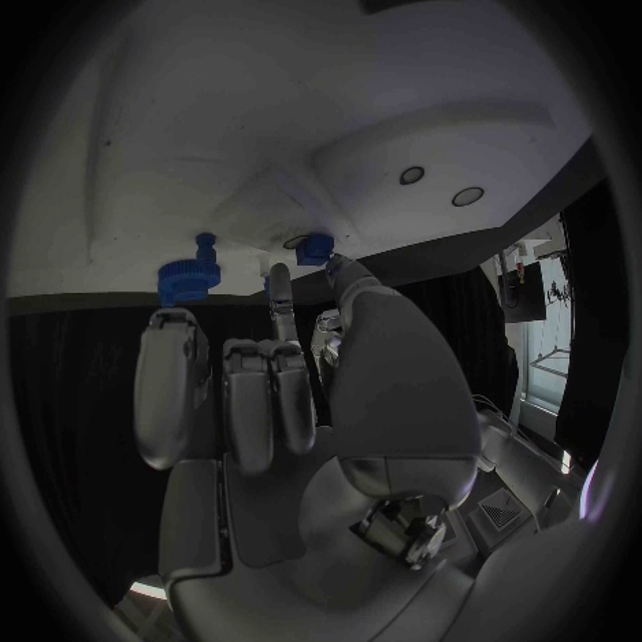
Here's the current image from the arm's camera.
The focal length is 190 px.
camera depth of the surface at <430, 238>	18.2 centimetres
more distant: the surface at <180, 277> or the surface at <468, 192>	the surface at <180, 277>
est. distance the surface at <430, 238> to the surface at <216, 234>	21.1 centimetres
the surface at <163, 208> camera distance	6.3 centimetres
